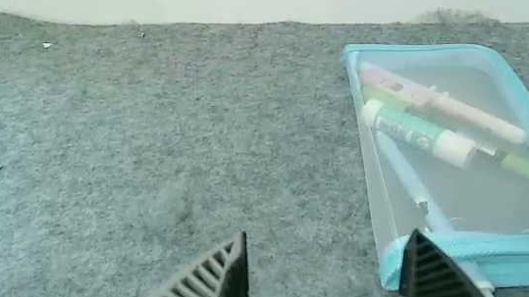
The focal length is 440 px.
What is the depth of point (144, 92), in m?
0.351
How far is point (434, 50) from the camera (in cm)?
35.2
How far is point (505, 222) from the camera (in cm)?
24.5
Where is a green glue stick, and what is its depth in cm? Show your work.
Pixel: (449, 146)
Endpoints: (364, 107), (472, 157)
Span in pixels = sqrt((472 - 364)**2 + (157 - 107)**2) = 119 px
Physical span ~ 8.0 cm
Depth = focal length * physical span / span in pixels = 440 * 8.0 / 119 = 29.6 cm
